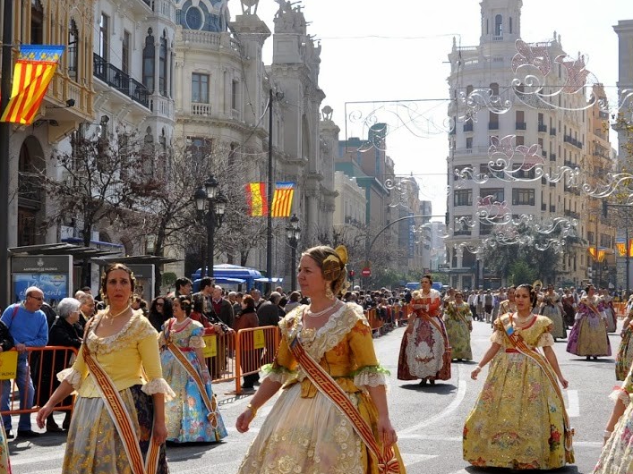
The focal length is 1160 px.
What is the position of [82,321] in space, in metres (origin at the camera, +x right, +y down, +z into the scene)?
(-2.96, 1.07, 14.50)

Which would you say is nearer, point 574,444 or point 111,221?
point 574,444

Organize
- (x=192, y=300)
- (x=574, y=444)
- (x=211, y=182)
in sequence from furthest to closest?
1. (x=211, y=182)
2. (x=192, y=300)
3. (x=574, y=444)

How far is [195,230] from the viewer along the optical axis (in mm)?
39735

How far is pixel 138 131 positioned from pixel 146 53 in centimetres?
703

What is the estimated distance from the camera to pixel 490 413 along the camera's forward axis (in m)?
10.5

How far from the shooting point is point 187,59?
214 ft

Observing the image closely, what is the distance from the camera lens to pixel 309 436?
5725 mm

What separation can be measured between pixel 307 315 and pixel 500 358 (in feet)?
16.8

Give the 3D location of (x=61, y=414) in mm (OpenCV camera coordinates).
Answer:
(-3191, 2217, 14206)

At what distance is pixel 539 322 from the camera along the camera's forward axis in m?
10.8

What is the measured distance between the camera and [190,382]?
12260mm

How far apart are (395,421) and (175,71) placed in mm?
52287

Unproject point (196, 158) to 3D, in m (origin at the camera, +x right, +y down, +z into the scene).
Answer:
(-4.30, -2.78, 41.54)

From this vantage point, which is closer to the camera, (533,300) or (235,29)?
(533,300)

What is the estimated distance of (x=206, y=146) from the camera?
49.3 metres

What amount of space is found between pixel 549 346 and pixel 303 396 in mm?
5324

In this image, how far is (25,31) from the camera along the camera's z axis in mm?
29045

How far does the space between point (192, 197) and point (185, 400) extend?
75.5 ft

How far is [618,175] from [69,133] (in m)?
19.5

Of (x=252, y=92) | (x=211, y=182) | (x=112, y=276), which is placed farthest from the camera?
(x=252, y=92)

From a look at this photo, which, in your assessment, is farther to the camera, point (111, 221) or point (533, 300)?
point (111, 221)

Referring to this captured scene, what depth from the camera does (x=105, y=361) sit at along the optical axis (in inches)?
273
